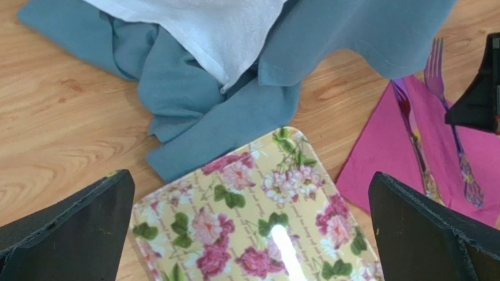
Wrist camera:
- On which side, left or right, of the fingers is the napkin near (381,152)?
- right
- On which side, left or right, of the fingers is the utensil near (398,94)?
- right
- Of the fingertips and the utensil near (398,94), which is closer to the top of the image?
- the utensil near (398,94)
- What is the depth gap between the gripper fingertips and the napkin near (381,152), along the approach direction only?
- 0.232 m
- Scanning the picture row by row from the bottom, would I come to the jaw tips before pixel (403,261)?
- no
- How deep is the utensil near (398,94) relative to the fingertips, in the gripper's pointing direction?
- 0.309 m
